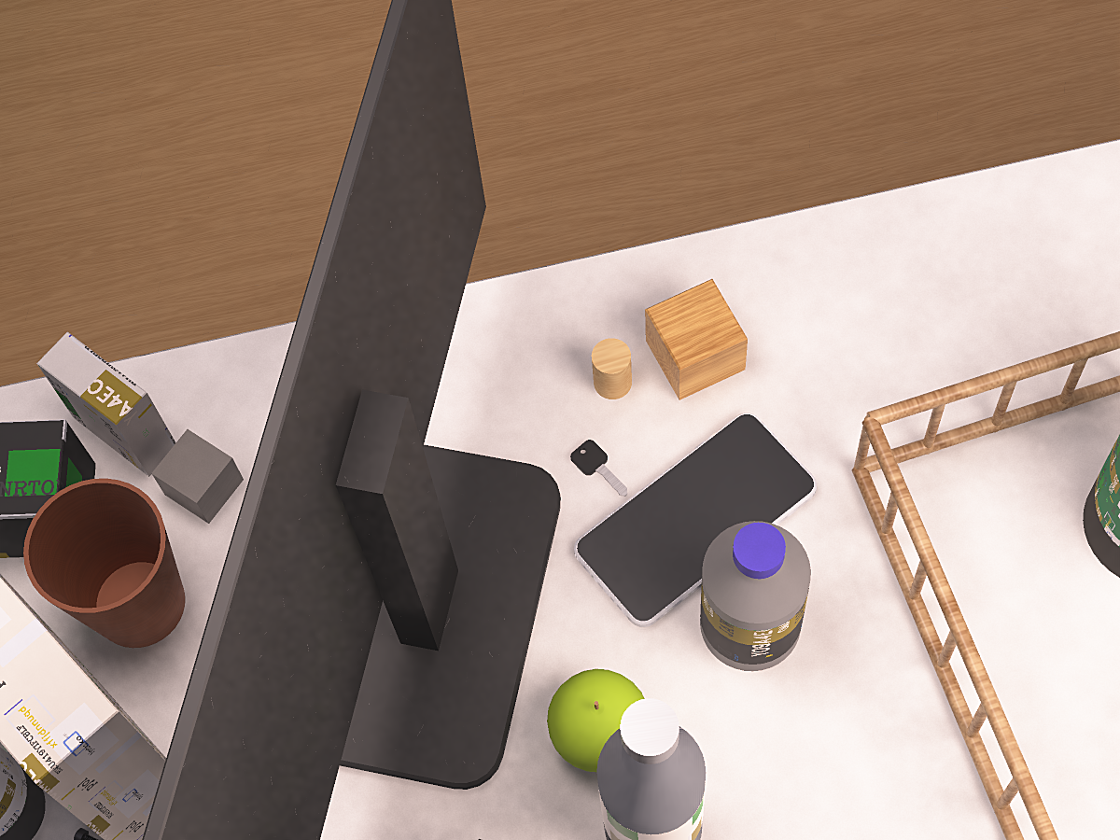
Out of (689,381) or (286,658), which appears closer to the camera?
(286,658)

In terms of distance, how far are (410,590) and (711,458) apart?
0.251 m

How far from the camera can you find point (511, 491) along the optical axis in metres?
1.311

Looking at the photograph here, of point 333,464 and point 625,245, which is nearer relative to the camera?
point 333,464

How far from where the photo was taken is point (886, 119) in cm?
246.3

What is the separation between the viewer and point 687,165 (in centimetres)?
245.1

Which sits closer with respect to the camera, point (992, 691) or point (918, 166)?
point (992, 691)

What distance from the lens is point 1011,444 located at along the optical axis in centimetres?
131.7

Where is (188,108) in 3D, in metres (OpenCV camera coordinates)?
(-0.469, -0.392, 2.521)

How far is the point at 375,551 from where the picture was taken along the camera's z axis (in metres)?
1.111

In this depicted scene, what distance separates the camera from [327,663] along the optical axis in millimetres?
1085

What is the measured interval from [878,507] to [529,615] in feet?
0.774

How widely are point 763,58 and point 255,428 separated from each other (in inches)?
52.31

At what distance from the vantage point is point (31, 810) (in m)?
1.225

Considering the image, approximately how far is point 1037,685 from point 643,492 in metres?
0.277

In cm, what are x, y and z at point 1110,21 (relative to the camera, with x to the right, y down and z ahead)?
(68.9, -49.8, 250.4)

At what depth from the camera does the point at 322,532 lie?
1022 mm
